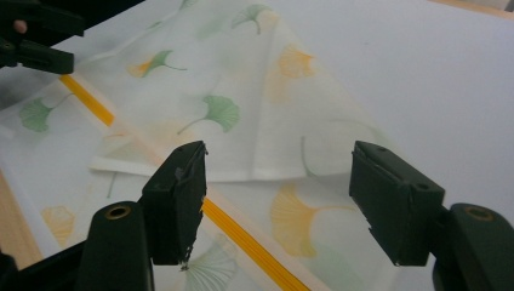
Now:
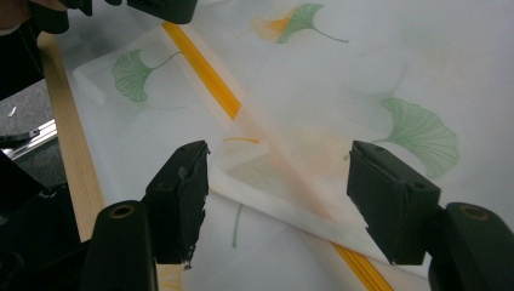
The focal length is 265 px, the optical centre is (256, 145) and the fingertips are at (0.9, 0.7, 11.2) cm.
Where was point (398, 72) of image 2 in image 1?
[214, 81]
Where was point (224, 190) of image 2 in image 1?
[103, 167]
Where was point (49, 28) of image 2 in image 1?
out of view
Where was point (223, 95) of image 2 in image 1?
[103, 114]
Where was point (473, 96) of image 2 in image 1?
[251, 85]
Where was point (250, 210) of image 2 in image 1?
[122, 174]
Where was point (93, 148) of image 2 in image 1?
[5, 169]
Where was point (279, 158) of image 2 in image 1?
[138, 141]
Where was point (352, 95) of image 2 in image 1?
[187, 98]
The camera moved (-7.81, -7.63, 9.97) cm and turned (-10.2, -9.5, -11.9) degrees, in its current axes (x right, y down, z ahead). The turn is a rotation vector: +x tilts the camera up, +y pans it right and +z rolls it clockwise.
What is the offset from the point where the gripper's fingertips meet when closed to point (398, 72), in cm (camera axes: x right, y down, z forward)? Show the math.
In image 1: (214, 81)
Lens distortion: small
With the camera's turn undone = (214, 81) rotated by (10.2, 9.5, 11.9) degrees = (277, 26)
Shift in x = 277 - 398 = -121 px
Pixels from centre = 277 - 256 = 21 px
Depth = (focal length · move right - pixels from centre · move ahead) / shift = (265 · (-7.81) - 21 · 9.97) / (-121) = (-2069.65 - 209.37) / (-121) = -2279.02 / (-121) = 18.8 cm
Right of the camera = (x - centre x) · depth / focal length = (398 - 256) · 18.8 / 265 = 10.1 cm
Down from the camera = (y - centre y) · depth / focal length = (72 - 145) · 18.8 / 265 = -5.2 cm
From the fingertips = (right, down, depth) - fingertips = (10.1, -5.2, 18.8) - (0.9, 0.7, 11.2) = (9.2, -5.9, 7.6) cm
Would closing now pinch that exact spot? no
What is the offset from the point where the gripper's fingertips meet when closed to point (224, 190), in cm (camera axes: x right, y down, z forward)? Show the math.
In image 1: (103, 167)
Lens distortion: small
With the camera's turn undone = (103, 167) rotated by (10.2, 9.5, 11.9) degrees = (159, 94)
Shift in y = 94 - 190 = -96 px
Pixels from centre = 94 - 145 = -51 px
Depth = (focal length · move down - pixels from centre · move ahead) / shift = (265 · (-7.63) - (-51) · 9.97) / (-96) = (-2021.95 - (-508.47)) / (-96) = -1513.48 / (-96) = 15.8 cm
Right of the camera = (x - centre x) · depth / focal length = (224 - 256) · 15.8 / 265 = -1.9 cm
Down from the camera = (y - centre y) · depth / focal length = (190 - 145) · 15.8 / 265 = 2.7 cm
From the fingertips = (right, down, depth) - fingertips = (-1.9, 2.7, 15.8) - (0.9, 0.7, 11.2) = (-2.8, 2.0, 4.6) cm
Would closing now pinch that exact spot? no
